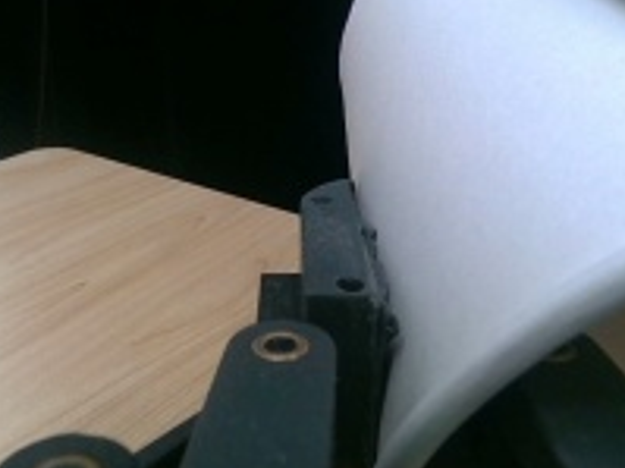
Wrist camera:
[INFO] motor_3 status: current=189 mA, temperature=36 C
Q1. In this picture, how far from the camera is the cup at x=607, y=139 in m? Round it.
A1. I'd estimate 0.06 m.

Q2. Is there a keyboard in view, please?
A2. No, there isn't.

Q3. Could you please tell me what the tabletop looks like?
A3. It is a light brown surface with a visible wood grain.

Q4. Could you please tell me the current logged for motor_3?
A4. 189 mA

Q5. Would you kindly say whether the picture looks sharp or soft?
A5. Soft and slightly blurry.

